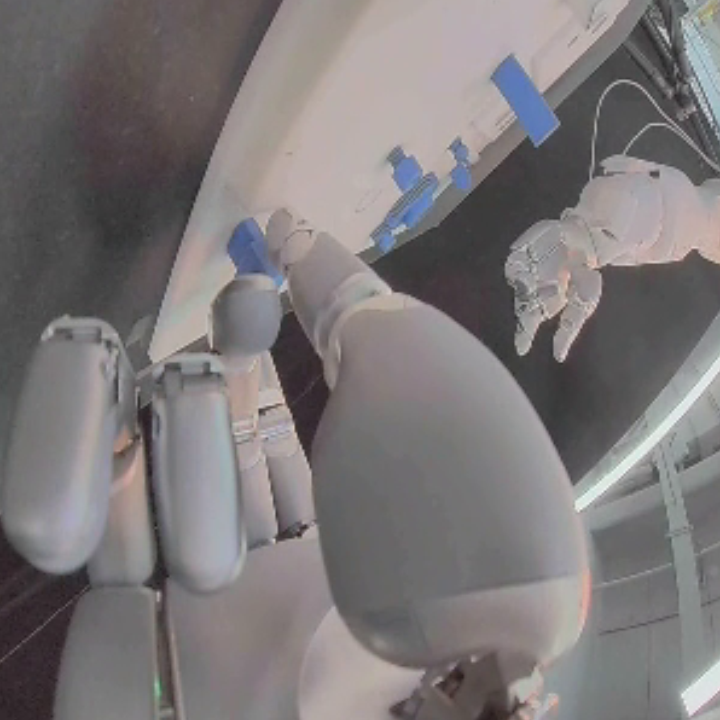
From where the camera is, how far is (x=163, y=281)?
0.398 ft

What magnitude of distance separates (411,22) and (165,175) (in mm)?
77

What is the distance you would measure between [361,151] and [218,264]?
2.96 inches

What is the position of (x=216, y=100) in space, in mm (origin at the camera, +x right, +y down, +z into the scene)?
(-38, -56, 70)

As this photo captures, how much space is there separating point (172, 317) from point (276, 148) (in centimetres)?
10.0

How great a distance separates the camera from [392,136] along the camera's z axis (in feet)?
0.397

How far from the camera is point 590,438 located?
1111 millimetres

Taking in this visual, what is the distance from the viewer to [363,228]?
272mm

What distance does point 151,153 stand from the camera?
2.65 inches

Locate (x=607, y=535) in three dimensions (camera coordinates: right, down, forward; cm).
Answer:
(199.4, 113.0, 206.2)

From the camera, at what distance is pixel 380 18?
59 mm

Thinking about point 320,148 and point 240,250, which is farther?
point 240,250

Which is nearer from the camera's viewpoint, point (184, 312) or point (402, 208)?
point (184, 312)

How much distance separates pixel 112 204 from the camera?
0.069 meters

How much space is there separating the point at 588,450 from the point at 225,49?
1.473 meters

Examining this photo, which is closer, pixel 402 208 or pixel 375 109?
pixel 375 109

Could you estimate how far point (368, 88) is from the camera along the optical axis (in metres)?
0.081

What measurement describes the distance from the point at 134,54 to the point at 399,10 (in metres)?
0.060

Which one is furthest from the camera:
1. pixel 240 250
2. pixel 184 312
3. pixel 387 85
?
pixel 184 312

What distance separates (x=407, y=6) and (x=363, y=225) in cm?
20.9

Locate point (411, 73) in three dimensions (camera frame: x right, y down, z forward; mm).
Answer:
(18, -73, 88)

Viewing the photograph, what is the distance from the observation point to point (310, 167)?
0.099 metres

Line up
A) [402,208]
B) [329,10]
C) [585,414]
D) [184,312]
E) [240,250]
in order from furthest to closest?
1. [585,414]
2. [402,208]
3. [184,312]
4. [240,250]
5. [329,10]
